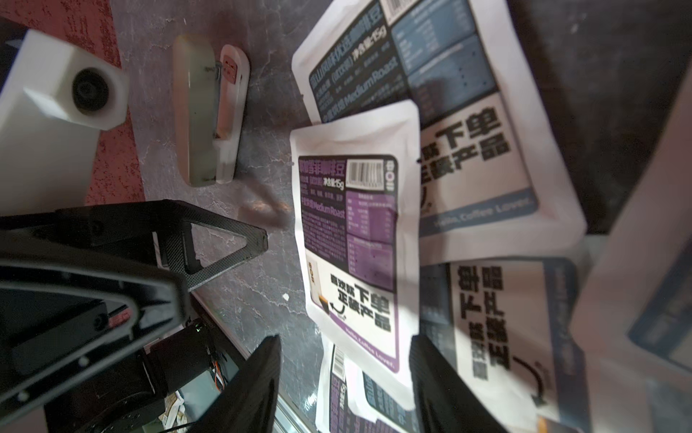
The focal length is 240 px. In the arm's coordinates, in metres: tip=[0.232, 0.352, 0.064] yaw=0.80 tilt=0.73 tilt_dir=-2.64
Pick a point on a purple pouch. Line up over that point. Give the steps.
Purple pouch: at (351, 224)
Going straight down, the gripper lands at: (378, 316)
Offset right in the picture ~ -0.018 m
Offset up in the picture ~ 0.038 m
Picture right, in the arm's axes = (cos(yaw), sin(yaw)) = (cos(0.80), sin(0.80)) = (0.697, 0.717)
Picture up, in the arm's axes = (-sin(yaw), cos(yaw)) = (-0.717, 0.697)
Move = offset right * picture right + offset up * picture up = -0.018 * (0.697, 0.717) + 0.038 * (-0.717, 0.697) = (-0.040, 0.014) m
Target = tip + move = (0.232, 0.352) + (-0.040, 0.014) = (0.192, 0.366) m
Distance to move = sqrt((-0.040)**2 + 0.014**2) = 0.042 m
Lined up before moving (within 0.02 m)? 0.042 >= 0.02, so no
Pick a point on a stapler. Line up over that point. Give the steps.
Stapler: at (202, 112)
Going straight down, the gripper lands at: (378, 316)
Offset right in the picture ~ -0.142 m
Offset up in the picture ~ 0.092 m
Picture right, in the arm's axes = (cos(yaw), sin(yaw)) = (cos(0.80), sin(0.80)) = (0.697, 0.717)
Picture up, in the arm's axes = (-sin(yaw), cos(yaw)) = (-0.717, 0.697)
Move = offset right * picture right + offset up * picture up = -0.142 * (0.697, 0.717) + 0.092 * (-0.717, 0.697) = (-0.165, -0.038) m
Target = tip + move = (0.232, 0.352) + (-0.165, -0.038) = (0.067, 0.314) m
Distance to move = sqrt((-0.165)**2 + (-0.038)**2) = 0.169 m
Lined up before moving (within 0.02 m)? 0.169 >= 0.02, so no
